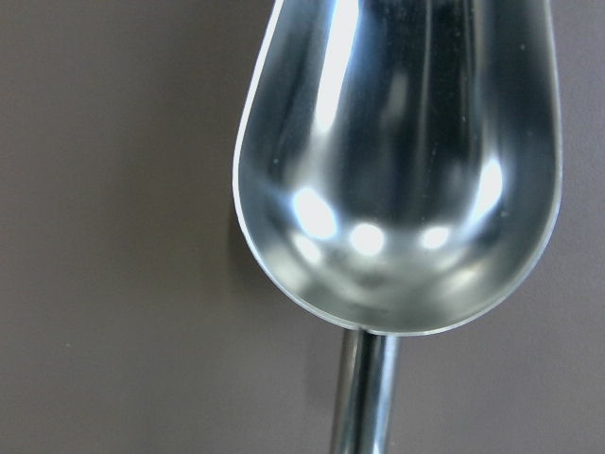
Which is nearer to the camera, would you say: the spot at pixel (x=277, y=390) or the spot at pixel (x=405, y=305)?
The spot at pixel (x=405, y=305)
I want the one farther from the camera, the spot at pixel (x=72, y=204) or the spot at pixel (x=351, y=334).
The spot at pixel (x=72, y=204)
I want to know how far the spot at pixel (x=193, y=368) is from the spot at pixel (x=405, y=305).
~10.5 centimeters
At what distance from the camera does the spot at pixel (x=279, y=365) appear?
~19.5 centimeters
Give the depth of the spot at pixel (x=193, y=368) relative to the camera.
~19.8 centimeters
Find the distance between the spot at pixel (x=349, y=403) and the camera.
~16.1 centimeters
